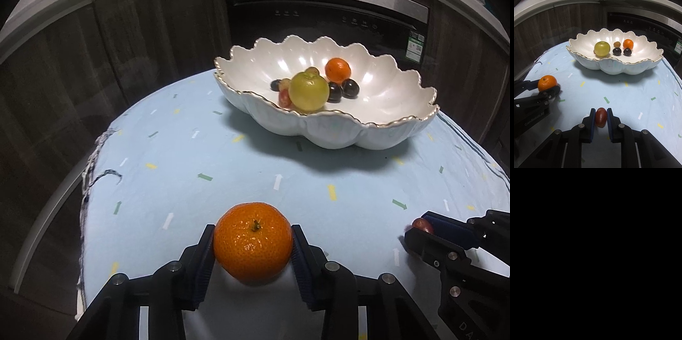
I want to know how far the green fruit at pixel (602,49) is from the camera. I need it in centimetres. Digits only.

20.6

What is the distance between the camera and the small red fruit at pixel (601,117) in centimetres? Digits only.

10.7

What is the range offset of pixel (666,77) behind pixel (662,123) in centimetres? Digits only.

7.4

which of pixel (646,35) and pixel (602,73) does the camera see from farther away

pixel (646,35)

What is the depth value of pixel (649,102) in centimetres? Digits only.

13.4

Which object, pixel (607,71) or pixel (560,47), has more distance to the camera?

pixel (560,47)

